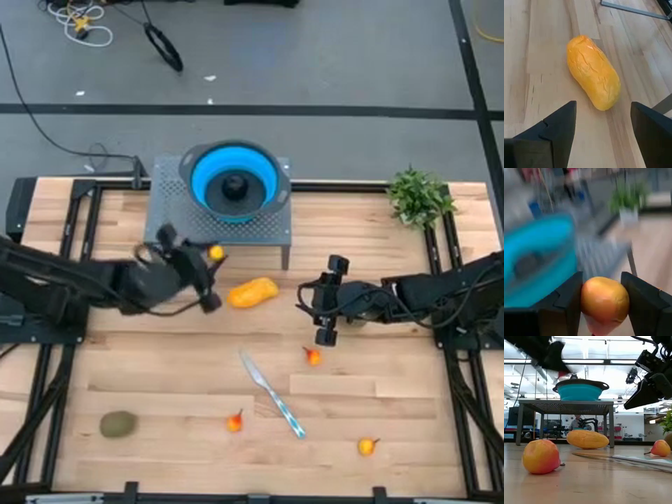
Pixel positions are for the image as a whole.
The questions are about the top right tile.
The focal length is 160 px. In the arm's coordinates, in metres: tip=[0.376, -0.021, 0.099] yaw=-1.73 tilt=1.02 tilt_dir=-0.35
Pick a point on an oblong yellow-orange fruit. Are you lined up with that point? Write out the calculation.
Oblong yellow-orange fruit: at (593, 79)
Going straight down, the gripper lands at: (571, 147)
Gap right in the picture ≈ 0.014 m
Gap up in the picture ≈ 0.078 m
Picture right, in the arm's axes = (cos(yaw), sin(yaw)) = (cos(-1.73), sin(-1.73)) = (-0.159, -0.987)
Picture up, in the arm's axes = (-sin(yaw), cos(yaw)) = (0.987, -0.159)
Move = gap right · picture right + gap up · picture up = 0.014 · (-0.159, -0.987) + 0.078 · (0.987, -0.159) = (0.075, -0.026) m
New position = tip + move = (0.376, -0.021) + (0.075, -0.026) = (0.451, -0.047) m
Length of the move = √(0.075² + (-0.026)²) = 0.079 m
Lined up (within 0.02 m)? 0.079 ≥ 0.02, so no
